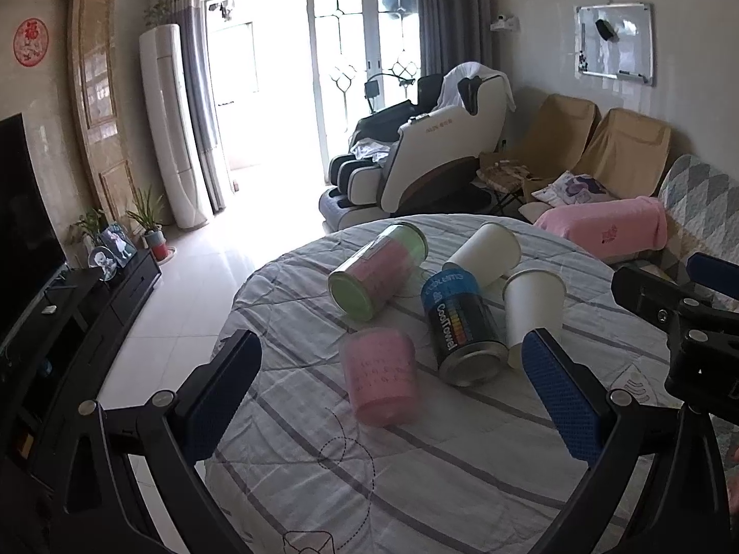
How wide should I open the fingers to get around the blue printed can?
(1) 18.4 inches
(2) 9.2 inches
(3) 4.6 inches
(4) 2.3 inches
4
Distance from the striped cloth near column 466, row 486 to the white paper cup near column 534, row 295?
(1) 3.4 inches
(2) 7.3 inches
2
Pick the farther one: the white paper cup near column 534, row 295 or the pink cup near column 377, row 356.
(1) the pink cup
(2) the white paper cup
2
